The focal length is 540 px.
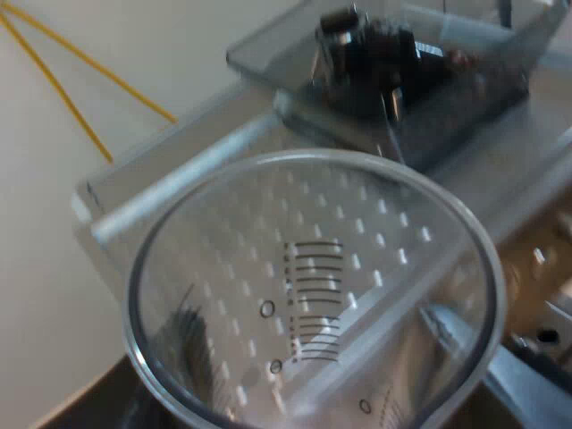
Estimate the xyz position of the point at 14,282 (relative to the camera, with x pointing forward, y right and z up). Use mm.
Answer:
(1048, -534, -105)

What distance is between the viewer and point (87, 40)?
3.063ft

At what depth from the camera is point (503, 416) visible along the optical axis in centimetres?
7.4

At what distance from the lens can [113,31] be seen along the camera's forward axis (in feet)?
3.14

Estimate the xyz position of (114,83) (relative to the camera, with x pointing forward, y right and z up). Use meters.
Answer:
(0.990, -0.323, 0.262)

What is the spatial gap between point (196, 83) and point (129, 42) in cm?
15.5

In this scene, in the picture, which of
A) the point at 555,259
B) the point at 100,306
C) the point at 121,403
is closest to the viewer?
the point at 121,403

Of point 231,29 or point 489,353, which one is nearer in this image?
point 489,353

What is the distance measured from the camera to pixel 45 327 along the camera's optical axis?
1.14m

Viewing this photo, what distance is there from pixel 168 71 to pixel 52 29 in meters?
0.22

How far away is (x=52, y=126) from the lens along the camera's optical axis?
96.1 centimetres

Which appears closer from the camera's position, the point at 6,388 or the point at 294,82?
the point at 294,82

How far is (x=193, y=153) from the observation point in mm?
388

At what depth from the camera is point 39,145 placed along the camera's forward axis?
96.3cm

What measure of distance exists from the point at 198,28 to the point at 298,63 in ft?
2.56

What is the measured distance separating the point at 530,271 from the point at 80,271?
1001mm

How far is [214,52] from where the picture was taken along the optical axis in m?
1.08

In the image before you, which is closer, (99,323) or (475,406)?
(475,406)

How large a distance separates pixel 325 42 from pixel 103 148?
78.0 centimetres

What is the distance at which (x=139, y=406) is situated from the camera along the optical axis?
0.257ft

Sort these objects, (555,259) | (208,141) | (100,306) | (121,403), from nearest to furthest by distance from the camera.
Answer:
(121,403), (555,259), (208,141), (100,306)

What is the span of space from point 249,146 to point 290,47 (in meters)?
0.07

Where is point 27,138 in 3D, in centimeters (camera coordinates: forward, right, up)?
(94.5, -46.0, 15.6)
